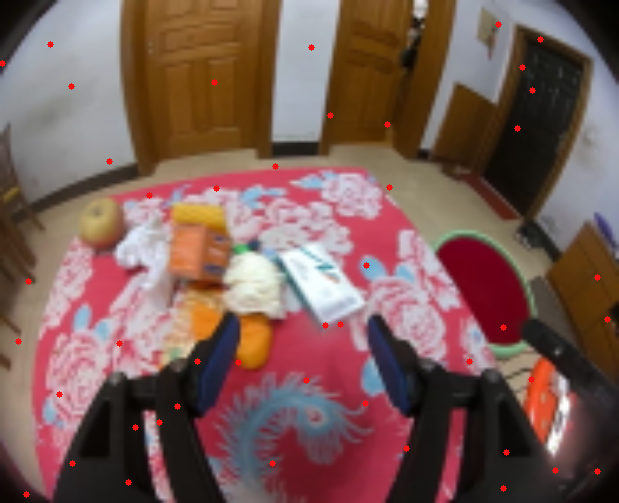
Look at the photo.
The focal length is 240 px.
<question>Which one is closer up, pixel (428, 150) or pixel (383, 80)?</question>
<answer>Pixel (383, 80)</answer>
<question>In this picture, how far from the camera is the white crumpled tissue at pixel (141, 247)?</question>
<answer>Approximately 0.7 feet</answer>
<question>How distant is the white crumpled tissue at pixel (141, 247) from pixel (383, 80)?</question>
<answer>Approximately 7.4 feet</answer>
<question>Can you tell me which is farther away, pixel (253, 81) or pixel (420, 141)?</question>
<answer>Pixel (420, 141)</answer>
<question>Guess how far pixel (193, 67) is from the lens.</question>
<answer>Approximately 3.5 feet</answer>
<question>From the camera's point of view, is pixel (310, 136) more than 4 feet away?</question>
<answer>Yep</answer>
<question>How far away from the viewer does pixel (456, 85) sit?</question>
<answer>Approximately 4.4 feet</answer>
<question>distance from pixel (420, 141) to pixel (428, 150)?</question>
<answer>Approximately 0.6 feet</answer>
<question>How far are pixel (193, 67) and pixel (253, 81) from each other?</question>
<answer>Approximately 1.5 feet</answer>
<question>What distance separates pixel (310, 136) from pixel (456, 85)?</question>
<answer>Approximately 4.7 feet</answer>
